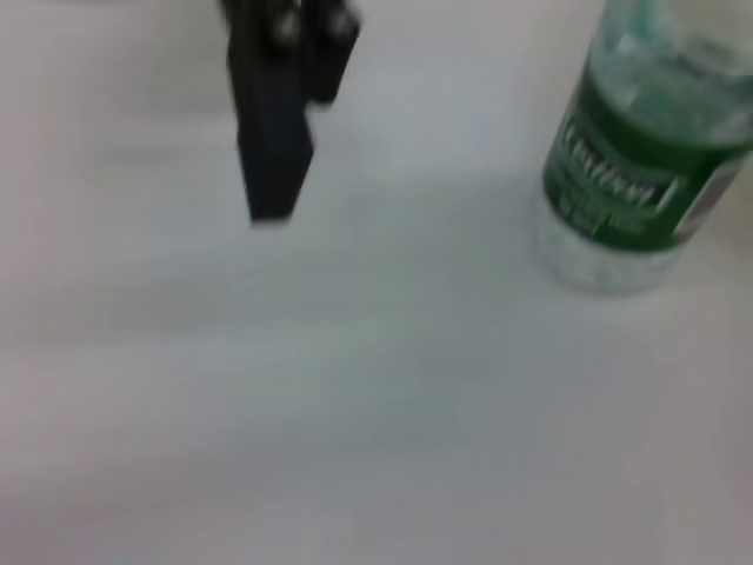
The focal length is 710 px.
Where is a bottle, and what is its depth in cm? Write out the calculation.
Pixel: (641, 154)
Edges: (561, 121), (728, 184)
Size in the image = sqrt((728 - 561)^2 + (184 - 121)^2) = 178 px
Actual size: about 5.6 cm
Distance from the camera = focal length * actual size / size in the image = 710 * 5.6 / 178 = 22.3 cm
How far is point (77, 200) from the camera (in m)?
0.27
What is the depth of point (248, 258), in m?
0.27
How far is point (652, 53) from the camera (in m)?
0.20
